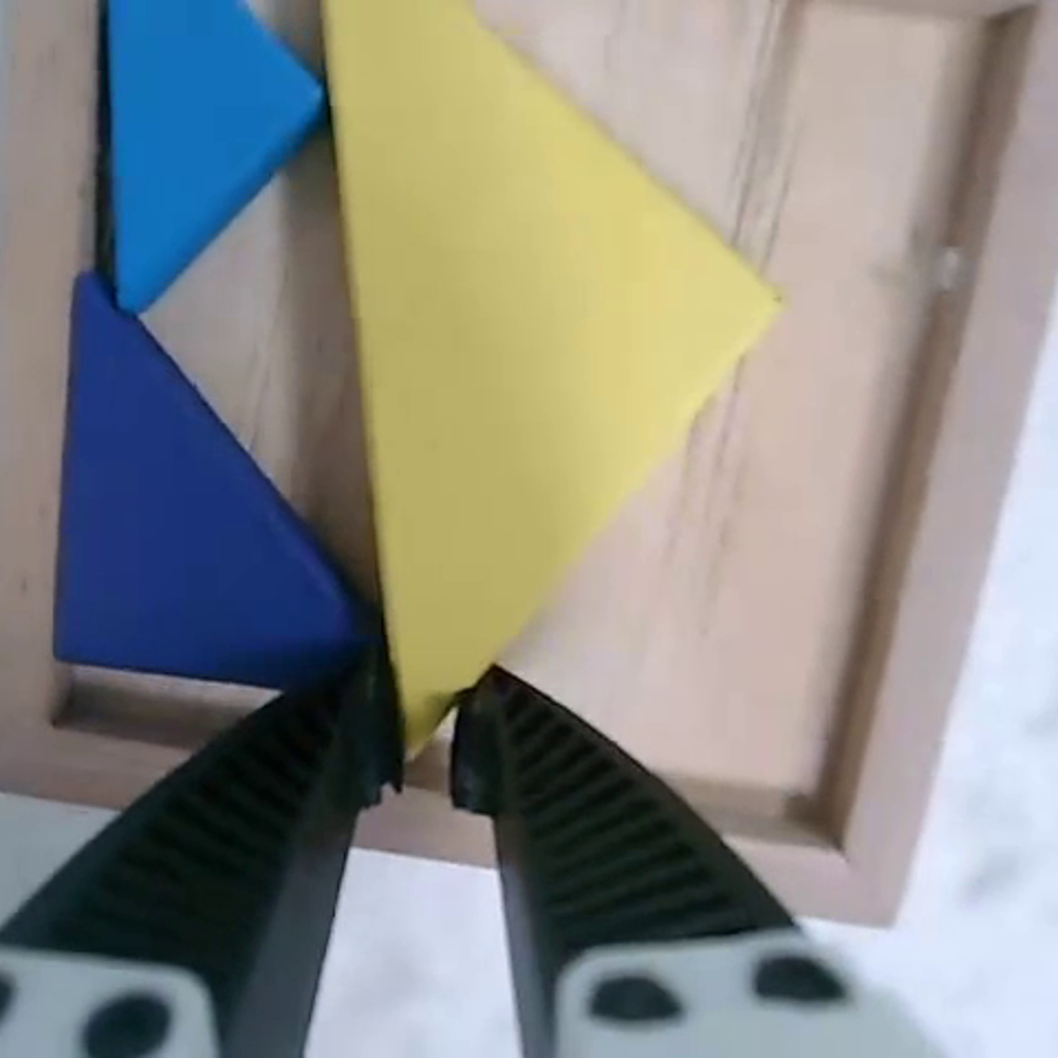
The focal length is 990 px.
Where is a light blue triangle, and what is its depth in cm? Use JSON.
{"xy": [188, 124], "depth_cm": 11.8}
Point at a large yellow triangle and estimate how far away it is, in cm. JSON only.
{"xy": [508, 355], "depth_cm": 12.1}
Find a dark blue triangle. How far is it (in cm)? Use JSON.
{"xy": [166, 543], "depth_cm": 13.0}
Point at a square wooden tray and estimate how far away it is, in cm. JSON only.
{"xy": [926, 552], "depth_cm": 12.2}
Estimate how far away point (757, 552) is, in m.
0.127
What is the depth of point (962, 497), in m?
0.120
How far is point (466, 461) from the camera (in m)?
0.124
